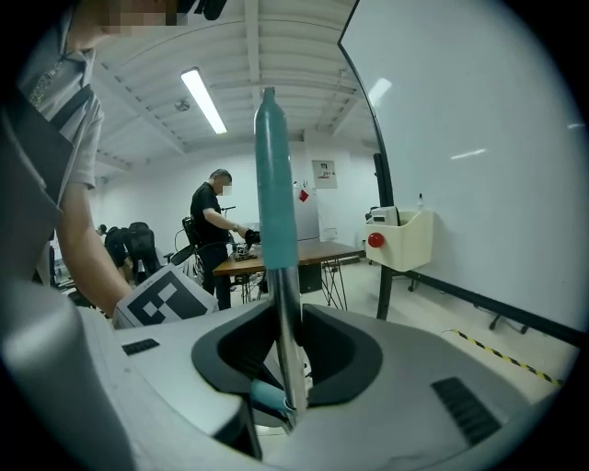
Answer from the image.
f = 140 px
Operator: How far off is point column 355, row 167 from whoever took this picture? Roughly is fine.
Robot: 256 centimeters
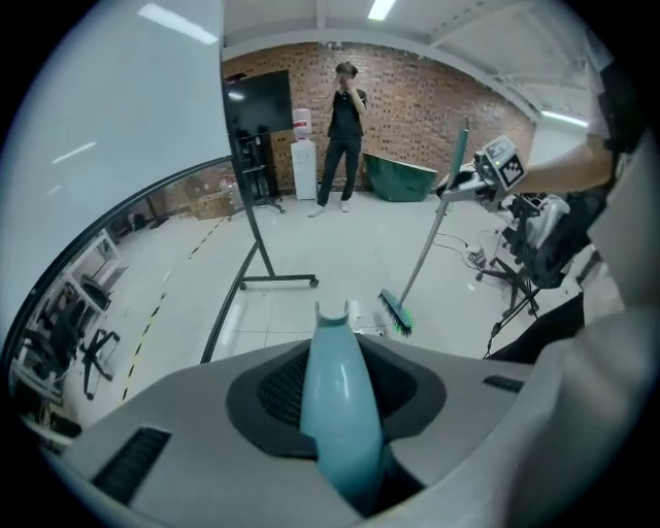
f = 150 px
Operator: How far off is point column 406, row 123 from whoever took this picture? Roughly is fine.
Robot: 178 centimeters
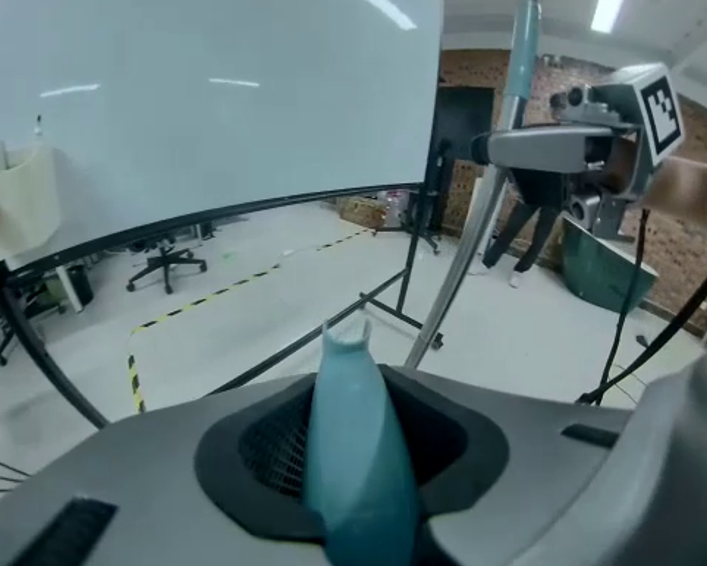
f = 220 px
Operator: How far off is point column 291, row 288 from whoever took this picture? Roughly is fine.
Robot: 152 centimeters
